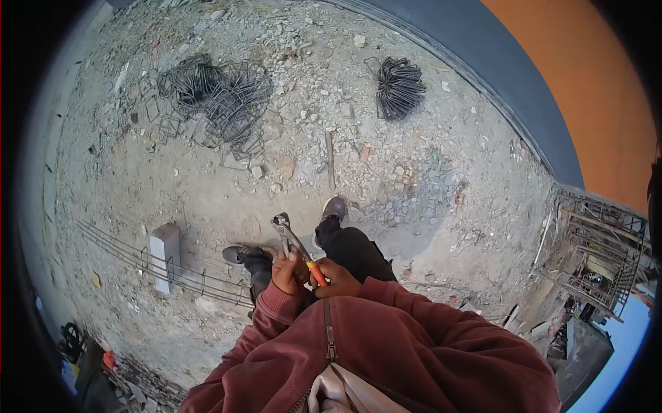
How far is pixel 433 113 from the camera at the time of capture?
1.046 meters

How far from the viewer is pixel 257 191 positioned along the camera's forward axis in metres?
1.012

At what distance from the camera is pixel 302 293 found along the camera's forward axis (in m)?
0.385

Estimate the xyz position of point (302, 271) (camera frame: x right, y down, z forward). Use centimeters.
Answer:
(-7.5, 11.7, 39.5)

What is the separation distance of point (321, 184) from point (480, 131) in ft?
3.690

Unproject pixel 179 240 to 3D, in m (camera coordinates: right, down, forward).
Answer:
(-0.962, 0.175, 0.983)

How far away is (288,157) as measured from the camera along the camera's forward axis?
39.61 inches

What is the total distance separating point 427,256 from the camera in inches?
54.85

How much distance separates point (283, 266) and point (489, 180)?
156.2 cm

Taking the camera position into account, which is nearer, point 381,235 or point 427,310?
point 427,310

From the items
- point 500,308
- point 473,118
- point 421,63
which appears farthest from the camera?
point 500,308

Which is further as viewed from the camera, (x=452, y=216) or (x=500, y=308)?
(x=500, y=308)

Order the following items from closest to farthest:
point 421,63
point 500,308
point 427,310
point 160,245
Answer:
1. point 427,310
2. point 160,245
3. point 421,63
4. point 500,308

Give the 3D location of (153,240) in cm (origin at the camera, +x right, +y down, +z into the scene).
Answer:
(-94.8, 14.7, 74.4)

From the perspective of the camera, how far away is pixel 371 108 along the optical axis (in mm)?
984

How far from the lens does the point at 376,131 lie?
102.7cm

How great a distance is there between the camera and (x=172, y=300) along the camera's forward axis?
104.1 cm

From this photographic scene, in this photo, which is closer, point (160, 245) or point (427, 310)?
point (427, 310)

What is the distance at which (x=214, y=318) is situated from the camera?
1152 mm

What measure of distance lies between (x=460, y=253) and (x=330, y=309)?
1561 millimetres

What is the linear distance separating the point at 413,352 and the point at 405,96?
3.278 ft

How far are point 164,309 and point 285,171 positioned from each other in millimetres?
1423

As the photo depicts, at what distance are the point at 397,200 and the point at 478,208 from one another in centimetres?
72.9
